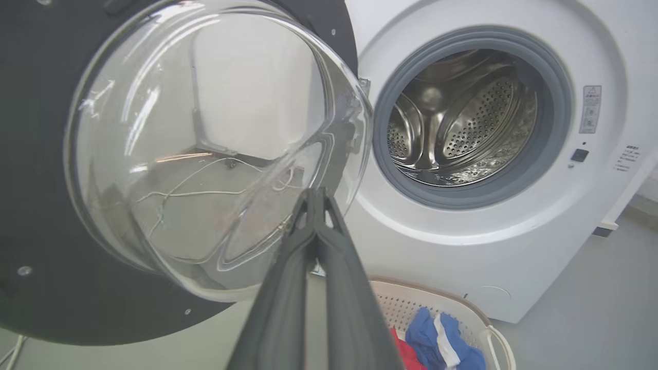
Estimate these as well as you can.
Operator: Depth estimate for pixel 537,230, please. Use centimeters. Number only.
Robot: 49.8
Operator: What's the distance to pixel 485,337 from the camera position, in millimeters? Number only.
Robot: 484
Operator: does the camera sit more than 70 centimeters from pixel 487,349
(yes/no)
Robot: No
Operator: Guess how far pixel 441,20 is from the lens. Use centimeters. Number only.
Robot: 39.5
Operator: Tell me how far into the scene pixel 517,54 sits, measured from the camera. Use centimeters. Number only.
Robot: 38.9
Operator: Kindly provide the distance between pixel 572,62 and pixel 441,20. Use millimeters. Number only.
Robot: 219
